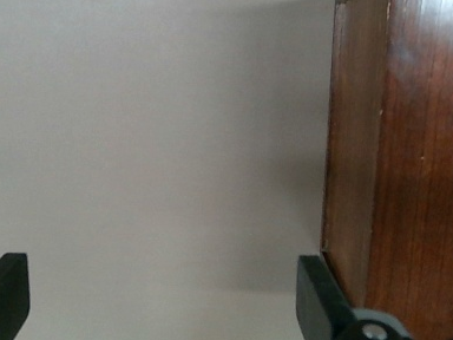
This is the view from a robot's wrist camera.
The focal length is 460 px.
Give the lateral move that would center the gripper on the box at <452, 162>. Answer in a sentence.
The lateral shift required before the jaws line up with the box at <452, 162> is 22.8 centimetres right.
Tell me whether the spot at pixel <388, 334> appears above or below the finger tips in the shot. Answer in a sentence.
In the shot, the spot at pixel <388, 334> is below the finger tips.
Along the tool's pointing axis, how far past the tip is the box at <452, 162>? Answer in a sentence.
Depth-wise, along the approach, the box at <452, 162> lies in front of the fingers by 21.5 centimetres.
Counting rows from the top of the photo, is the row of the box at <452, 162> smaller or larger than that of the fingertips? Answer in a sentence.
The row number is smaller for the box at <452, 162>.
